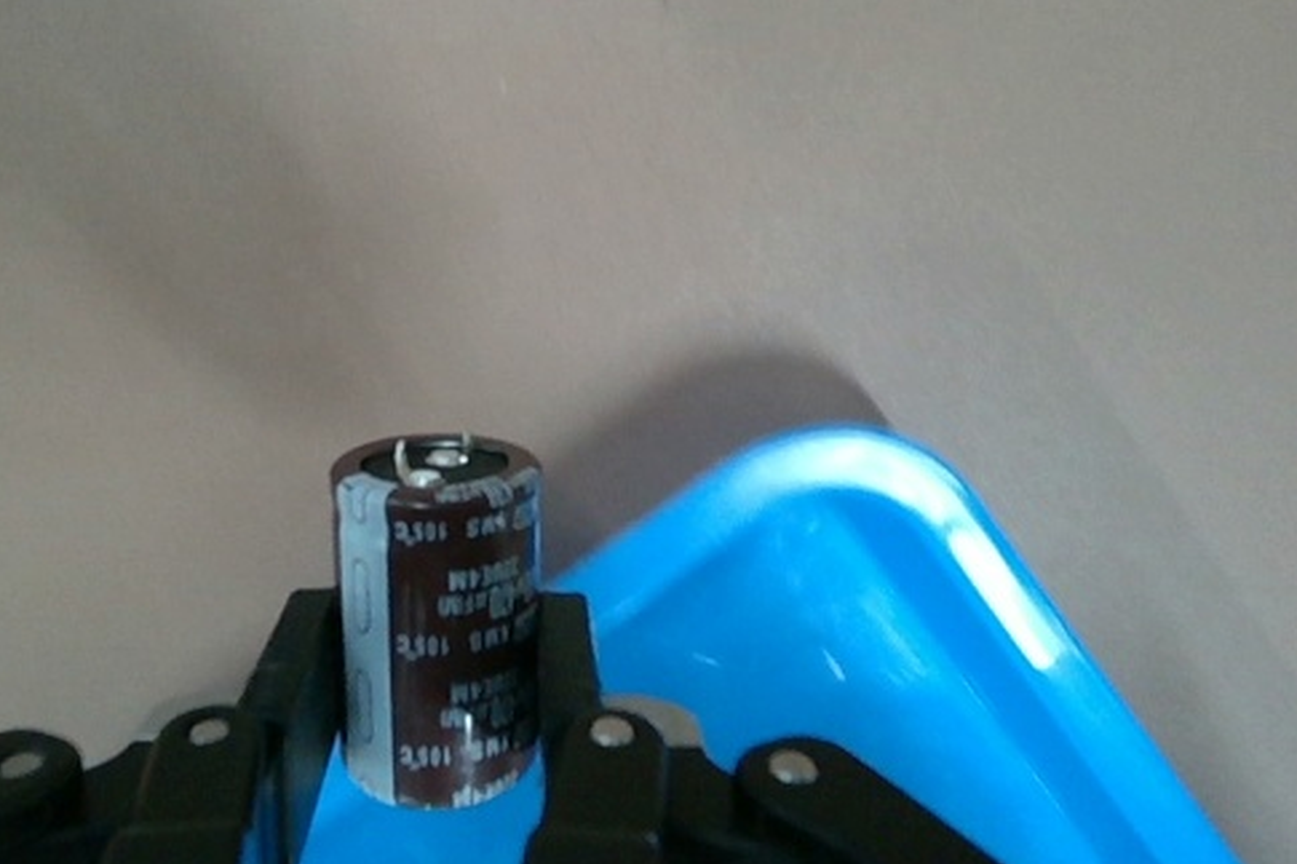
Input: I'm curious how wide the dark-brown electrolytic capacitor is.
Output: roughly 1.1 inches
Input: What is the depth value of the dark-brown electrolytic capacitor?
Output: roughly 5.4 inches
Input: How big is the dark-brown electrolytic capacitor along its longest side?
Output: roughly 2.0 inches
